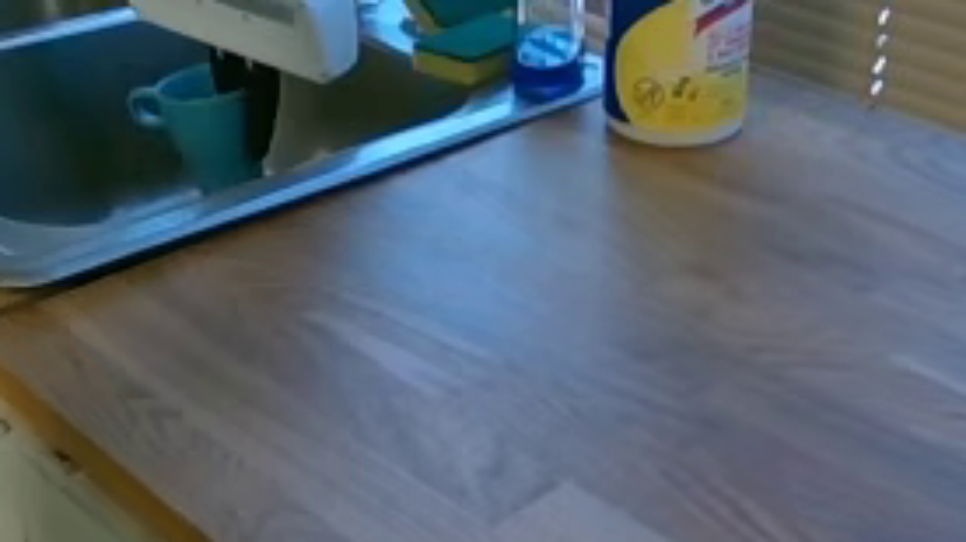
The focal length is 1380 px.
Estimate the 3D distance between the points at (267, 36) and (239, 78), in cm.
6.5
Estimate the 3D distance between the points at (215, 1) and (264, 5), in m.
0.048
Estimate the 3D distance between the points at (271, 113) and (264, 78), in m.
0.039
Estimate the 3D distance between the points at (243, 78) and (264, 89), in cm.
1.8
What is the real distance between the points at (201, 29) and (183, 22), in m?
0.018
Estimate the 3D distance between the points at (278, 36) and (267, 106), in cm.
8.5
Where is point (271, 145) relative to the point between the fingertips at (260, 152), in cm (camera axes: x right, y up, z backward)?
0.9, 0.5, 0.4
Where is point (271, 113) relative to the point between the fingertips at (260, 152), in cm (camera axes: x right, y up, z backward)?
1.4, 2.7, 2.7
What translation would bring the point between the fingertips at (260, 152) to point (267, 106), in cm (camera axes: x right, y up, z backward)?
1.4, 3.1, 3.6
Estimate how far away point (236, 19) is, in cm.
102.1
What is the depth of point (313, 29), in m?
0.976
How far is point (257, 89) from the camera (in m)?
1.060
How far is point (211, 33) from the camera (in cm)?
104.4
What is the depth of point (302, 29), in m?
0.990
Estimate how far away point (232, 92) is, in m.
1.077
